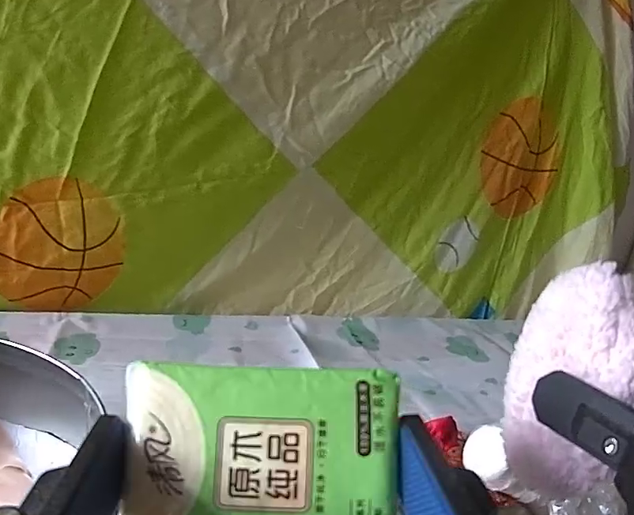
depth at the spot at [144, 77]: 40.6 cm
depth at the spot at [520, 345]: 16.9 cm
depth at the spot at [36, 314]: 43.7 cm
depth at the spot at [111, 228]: 43.6 cm
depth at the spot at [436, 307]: 59.6 cm
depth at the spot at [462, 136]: 55.1 cm
